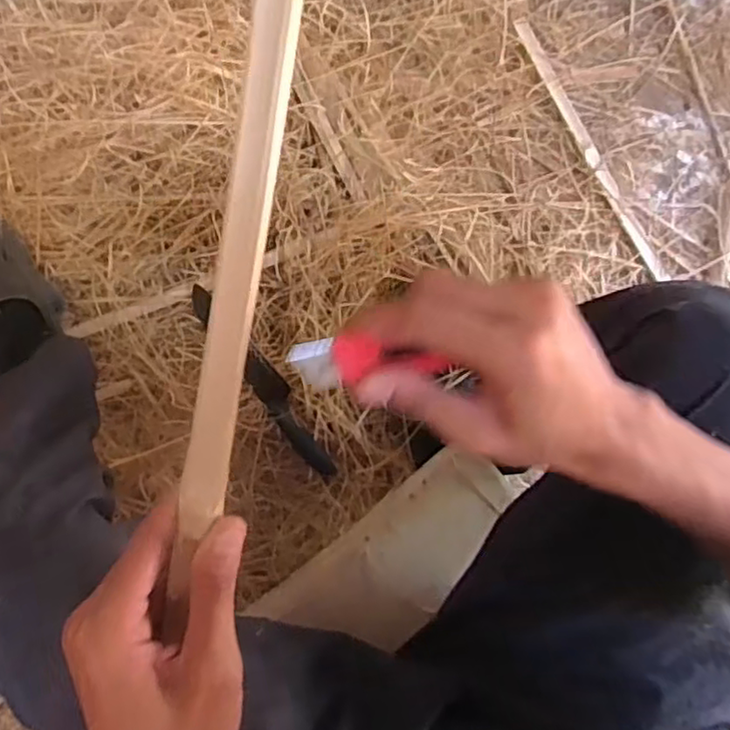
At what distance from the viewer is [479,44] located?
1011 mm

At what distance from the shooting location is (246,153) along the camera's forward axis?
0.261m

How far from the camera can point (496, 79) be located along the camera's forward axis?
3.305 feet

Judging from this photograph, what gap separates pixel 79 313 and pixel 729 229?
95.4cm

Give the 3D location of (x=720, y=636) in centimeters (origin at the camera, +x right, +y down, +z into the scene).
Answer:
(24.7, 18.9, 53.0)

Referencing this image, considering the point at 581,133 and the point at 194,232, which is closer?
the point at 194,232

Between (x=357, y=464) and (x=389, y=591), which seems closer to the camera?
(x=389, y=591)

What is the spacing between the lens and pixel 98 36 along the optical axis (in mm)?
705

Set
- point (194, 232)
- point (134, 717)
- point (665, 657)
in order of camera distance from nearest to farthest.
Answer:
1. point (134, 717)
2. point (665, 657)
3. point (194, 232)

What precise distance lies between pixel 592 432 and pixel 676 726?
13.08 inches

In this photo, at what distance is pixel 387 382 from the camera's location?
302mm

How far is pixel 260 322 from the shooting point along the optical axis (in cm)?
88.1

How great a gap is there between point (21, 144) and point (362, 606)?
2.123 ft

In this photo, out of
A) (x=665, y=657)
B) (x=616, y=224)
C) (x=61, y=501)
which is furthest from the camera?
(x=616, y=224)

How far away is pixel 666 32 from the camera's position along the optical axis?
109.2 cm

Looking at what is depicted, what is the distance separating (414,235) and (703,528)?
0.572 m

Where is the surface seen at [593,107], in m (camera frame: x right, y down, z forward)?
(0.351, -0.412, 1.059)

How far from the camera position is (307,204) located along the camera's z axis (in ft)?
2.823

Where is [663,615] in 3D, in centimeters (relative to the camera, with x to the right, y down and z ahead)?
(20.3, 17.2, 51.4)

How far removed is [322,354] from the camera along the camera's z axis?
11.72 inches

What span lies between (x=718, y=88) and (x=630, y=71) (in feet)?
0.456

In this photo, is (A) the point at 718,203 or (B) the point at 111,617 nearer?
(B) the point at 111,617

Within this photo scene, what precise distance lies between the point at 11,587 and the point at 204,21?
0.723 meters
